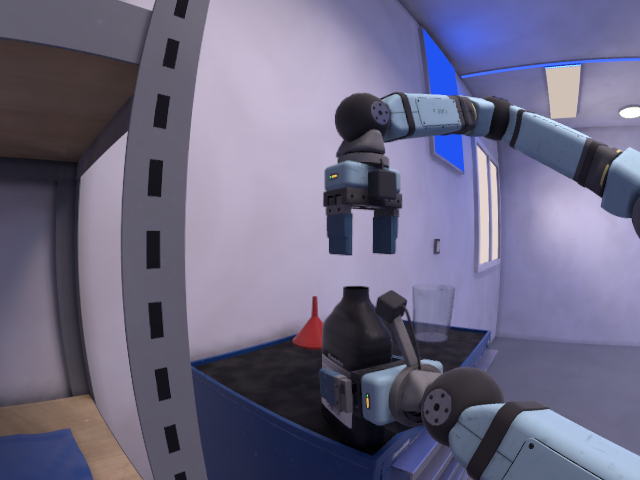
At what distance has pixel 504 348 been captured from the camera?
3.224 m

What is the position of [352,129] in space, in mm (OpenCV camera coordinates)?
(42, -143, 410)

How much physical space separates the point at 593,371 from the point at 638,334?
118.2 cm

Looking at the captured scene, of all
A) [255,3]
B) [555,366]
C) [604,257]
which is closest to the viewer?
[255,3]

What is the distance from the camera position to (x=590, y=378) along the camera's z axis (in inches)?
82.02

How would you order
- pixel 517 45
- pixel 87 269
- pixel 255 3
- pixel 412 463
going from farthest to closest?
pixel 517 45
pixel 255 3
pixel 87 269
pixel 412 463

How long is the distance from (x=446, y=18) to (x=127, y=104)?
208.2 cm

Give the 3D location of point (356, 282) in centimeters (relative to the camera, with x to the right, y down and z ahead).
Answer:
(12.9, 15.0, 115.5)

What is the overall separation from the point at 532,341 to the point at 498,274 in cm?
96.1

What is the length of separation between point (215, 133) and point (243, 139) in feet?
0.269

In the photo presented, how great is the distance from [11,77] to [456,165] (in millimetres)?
2214

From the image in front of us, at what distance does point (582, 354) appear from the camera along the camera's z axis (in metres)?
2.647

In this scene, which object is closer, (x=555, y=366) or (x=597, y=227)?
(x=555, y=366)

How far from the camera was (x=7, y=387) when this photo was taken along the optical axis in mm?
350

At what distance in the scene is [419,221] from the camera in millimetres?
1589

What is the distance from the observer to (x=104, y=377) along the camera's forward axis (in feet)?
1.656

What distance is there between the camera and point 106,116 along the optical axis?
0.285 m

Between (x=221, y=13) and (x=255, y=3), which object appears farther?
(x=255, y=3)

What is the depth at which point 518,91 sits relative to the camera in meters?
2.452

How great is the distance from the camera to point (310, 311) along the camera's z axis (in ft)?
3.175

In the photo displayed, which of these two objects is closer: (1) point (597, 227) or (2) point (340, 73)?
(2) point (340, 73)

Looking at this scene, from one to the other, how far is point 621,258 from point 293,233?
3970 millimetres

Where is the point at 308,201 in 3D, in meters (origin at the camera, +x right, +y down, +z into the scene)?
(-0.033, -0.112, 0.957)
